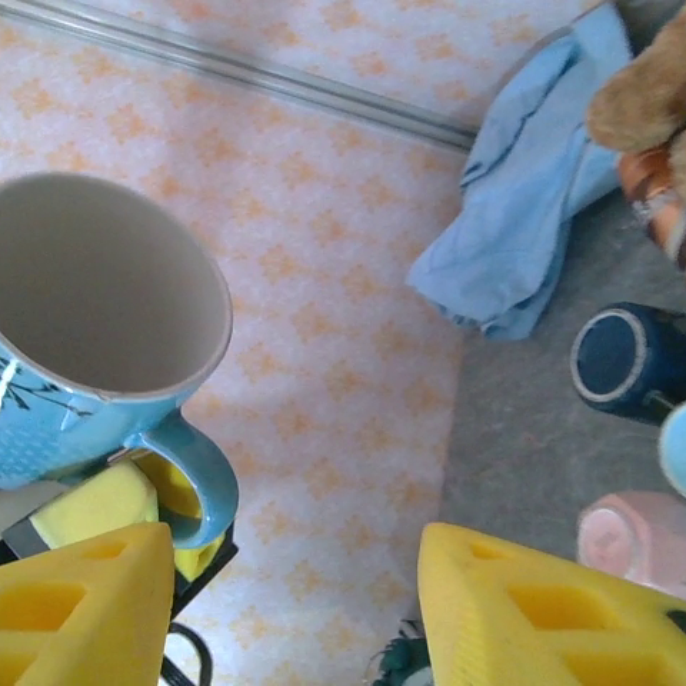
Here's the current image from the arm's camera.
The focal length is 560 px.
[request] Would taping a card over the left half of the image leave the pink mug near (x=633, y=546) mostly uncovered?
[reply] yes
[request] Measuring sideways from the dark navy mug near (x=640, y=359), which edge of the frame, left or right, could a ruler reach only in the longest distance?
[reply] left
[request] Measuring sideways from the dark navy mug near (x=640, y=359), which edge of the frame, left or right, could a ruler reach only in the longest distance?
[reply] left
